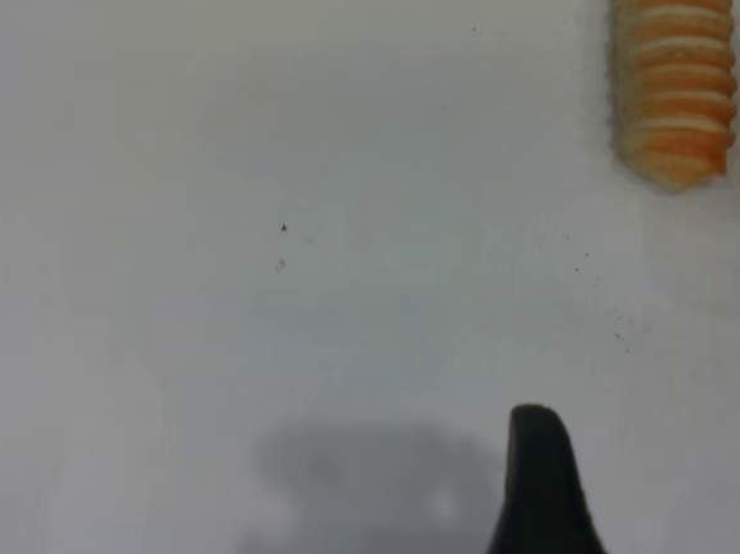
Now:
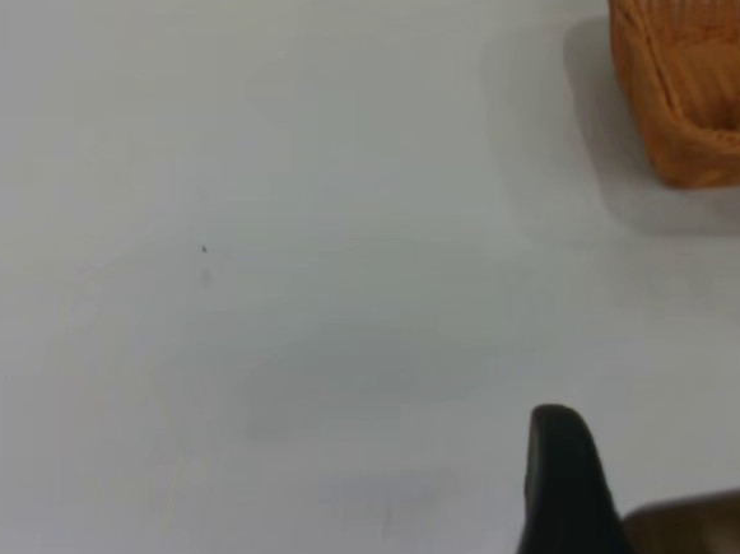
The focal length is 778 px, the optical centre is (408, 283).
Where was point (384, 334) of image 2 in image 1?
[468, 374]
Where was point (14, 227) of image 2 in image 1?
[79, 159]
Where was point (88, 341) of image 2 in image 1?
[147, 319]
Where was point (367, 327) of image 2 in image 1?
[451, 362]
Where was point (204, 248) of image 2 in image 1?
[285, 227]
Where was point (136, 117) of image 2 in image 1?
[228, 35]
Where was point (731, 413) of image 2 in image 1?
out of view
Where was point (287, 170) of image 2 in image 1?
[392, 139]
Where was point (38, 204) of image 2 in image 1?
[107, 134]
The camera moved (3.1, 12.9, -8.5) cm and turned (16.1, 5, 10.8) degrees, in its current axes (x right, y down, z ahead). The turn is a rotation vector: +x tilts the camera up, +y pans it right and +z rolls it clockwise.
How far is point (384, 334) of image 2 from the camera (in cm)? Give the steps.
Same point in image 1: (468, 374)
Lens distortion: small
Corrected for the turn = (468, 374) rotated by (-16.1, -5, -10.8) degrees = (441, 600)
Disparity in y = 600 − 334 = 266 px
Pixels from centre = 600 − 283 = 317 px
Depth = (focal length × move down − pixels from centre × move ahead) / disparity = (778 × 12.9 − 317 × (-8.5)) / 266 = (10036.2 − (-2694.5)) / 266 = 12730.7 / 266 = 47.9 cm
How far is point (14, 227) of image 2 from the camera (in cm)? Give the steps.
Same point in image 1: (79, 159)
Lens distortion: small
Corrected for the turn = (79, 159) rotated by (-16.1, -5, -10.8) degrees = (-4, 451)
Disparity in y = 451 − 227 = 224 px
Pixels from centre = 451 − 283 = 168 px
Depth = (focal length × move down − pixels from centre × move ahead) / disparity = (778 × 12.9 − 168 × (-8.5)) / 224 = (10036.2 − (-1428)) / 224 = 11464.2 / 224 = 51.2 cm
